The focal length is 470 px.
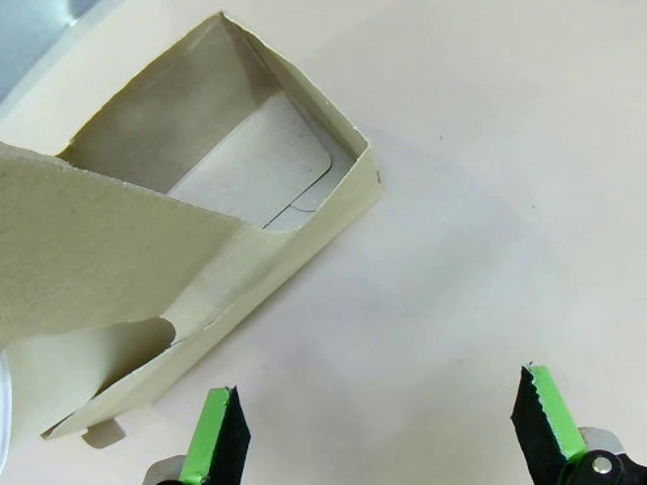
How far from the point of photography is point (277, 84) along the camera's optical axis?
0.824 ft

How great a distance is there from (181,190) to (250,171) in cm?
4.3

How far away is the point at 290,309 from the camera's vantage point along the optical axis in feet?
0.80

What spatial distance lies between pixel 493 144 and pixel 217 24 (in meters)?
0.15

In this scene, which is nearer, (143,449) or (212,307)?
(212,307)

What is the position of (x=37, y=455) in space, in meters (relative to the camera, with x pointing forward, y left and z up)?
(0.267, 0.205, -0.145)

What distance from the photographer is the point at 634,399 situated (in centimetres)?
20.3

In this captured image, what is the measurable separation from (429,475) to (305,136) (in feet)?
0.63

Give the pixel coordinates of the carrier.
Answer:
[182,252]

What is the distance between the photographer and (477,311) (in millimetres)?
226

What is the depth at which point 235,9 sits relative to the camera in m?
0.28

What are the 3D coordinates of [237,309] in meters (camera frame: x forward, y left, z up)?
(0.206, 0.038, -0.029)

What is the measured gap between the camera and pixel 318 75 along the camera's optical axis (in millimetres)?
258

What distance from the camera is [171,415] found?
25.1 cm

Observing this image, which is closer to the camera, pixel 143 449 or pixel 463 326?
pixel 463 326

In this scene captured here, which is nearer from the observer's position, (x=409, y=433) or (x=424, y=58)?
(x=409, y=433)

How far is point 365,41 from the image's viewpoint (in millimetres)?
255

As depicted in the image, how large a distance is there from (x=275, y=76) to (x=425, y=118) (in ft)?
0.27
